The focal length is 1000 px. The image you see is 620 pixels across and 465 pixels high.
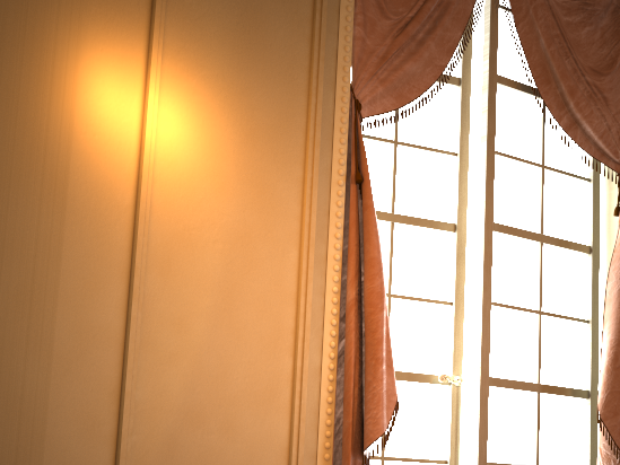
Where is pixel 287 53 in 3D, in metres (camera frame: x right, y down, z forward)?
(-0.08, -0.62, 3.57)

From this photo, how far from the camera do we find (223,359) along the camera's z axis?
3.18 m

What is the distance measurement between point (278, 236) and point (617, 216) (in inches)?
60.4

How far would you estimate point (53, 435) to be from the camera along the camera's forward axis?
8.87 feet

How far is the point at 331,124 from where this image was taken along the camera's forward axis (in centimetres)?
364

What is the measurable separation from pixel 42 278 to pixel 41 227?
5.5 inches

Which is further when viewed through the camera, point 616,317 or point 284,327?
point 616,317

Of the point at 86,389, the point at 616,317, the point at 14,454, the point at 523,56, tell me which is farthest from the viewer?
the point at 523,56

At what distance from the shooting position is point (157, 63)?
3.17 metres

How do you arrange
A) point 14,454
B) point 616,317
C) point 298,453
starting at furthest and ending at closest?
point 616,317
point 298,453
point 14,454

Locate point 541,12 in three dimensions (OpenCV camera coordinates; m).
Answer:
(0.94, -0.88, 4.17)

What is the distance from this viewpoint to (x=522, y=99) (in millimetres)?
4227

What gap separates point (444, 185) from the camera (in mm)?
4089

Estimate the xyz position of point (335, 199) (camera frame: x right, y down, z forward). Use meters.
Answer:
(0.09, -0.12, 3.58)

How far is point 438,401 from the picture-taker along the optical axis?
12.7 feet

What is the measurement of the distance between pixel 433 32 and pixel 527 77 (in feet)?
1.90

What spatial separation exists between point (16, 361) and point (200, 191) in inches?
34.0

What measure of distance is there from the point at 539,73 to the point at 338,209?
1.15m

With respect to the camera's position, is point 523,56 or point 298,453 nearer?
point 298,453

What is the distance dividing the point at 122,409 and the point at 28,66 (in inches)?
38.8

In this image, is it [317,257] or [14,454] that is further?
[317,257]

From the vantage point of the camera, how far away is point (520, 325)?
13.1 ft

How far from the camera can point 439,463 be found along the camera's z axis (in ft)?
12.5
